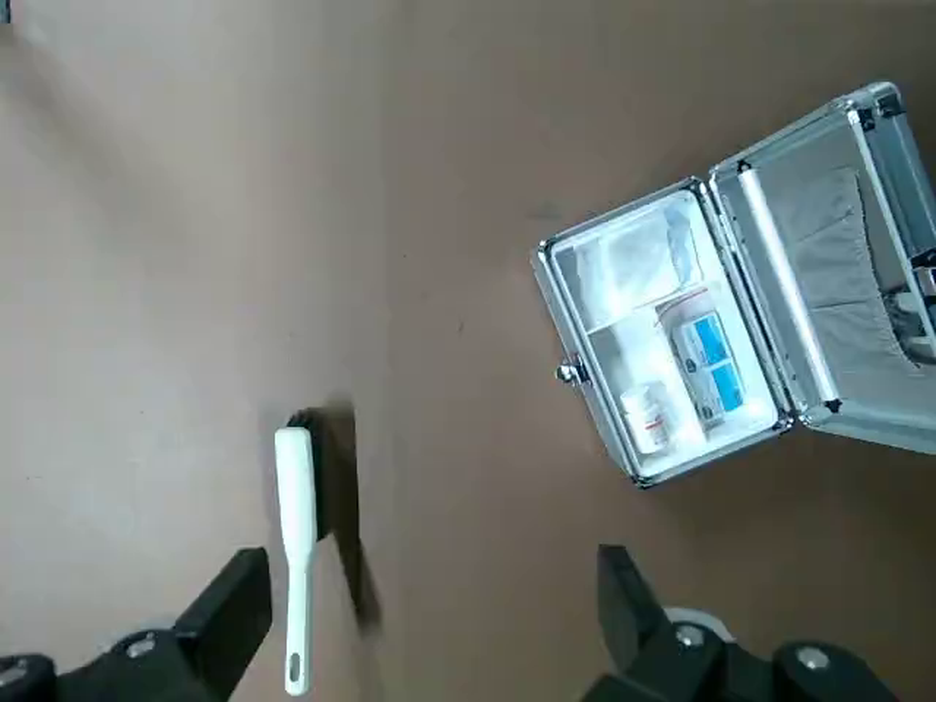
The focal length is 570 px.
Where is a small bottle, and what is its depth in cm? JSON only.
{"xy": [641, 410], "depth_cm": 52.8}
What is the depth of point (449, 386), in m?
0.64
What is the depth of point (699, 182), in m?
0.50
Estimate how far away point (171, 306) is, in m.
0.64
